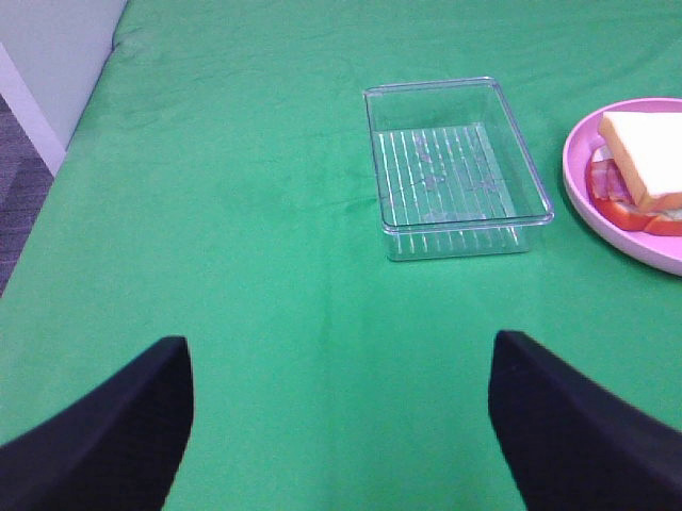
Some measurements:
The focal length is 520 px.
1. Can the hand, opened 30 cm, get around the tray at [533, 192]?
Yes.
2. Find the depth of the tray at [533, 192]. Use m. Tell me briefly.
The distance between the lens and the tray at [533, 192] is 0.436 m.
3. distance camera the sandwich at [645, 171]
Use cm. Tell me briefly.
The camera sees the sandwich at [645, 171] at a depth of 42.2 cm.
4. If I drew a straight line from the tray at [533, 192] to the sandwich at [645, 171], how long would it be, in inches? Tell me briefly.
A string stretched from the tray at [533, 192] to the sandwich at [645, 171] would measure 3.4 in.
